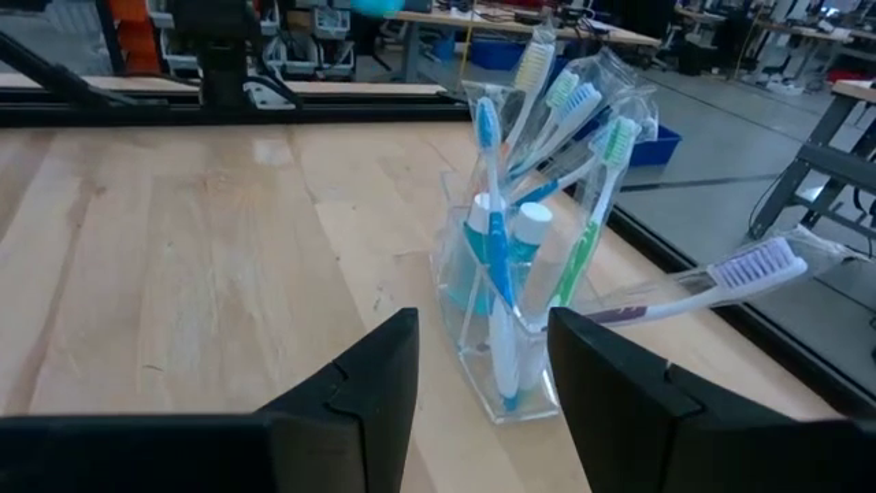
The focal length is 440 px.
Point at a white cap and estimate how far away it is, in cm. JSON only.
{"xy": [534, 218], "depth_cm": 28.6}
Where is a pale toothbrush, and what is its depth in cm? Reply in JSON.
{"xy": [756, 271], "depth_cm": 17.5}
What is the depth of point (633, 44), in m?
2.665
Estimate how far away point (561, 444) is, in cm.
26.4
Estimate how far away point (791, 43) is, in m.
4.951
